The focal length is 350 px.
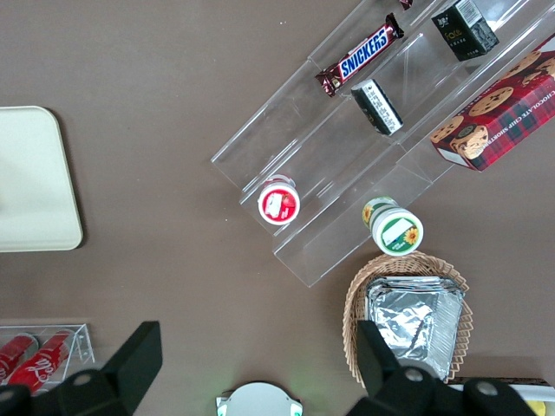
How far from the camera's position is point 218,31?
1.715 feet

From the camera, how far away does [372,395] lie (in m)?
0.100

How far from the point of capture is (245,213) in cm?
60.5

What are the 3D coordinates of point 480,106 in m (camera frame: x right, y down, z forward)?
(0.230, -0.116, 0.403)

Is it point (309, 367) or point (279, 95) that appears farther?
point (309, 367)

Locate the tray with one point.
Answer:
(30,173)

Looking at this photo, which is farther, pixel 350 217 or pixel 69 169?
pixel 69 169

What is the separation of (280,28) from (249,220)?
0.312 meters

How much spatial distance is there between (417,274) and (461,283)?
0.070 meters

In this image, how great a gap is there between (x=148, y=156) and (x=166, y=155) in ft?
0.099

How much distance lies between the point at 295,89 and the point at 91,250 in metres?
0.459

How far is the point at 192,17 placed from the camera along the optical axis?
517 millimetres

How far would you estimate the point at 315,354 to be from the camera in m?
0.684

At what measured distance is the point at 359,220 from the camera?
0.514 m

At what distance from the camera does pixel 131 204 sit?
1.968 feet

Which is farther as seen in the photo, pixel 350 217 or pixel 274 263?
pixel 274 263

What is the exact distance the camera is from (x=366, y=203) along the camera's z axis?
0.487 m

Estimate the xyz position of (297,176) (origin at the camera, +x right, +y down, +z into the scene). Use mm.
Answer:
(26, -50, 589)
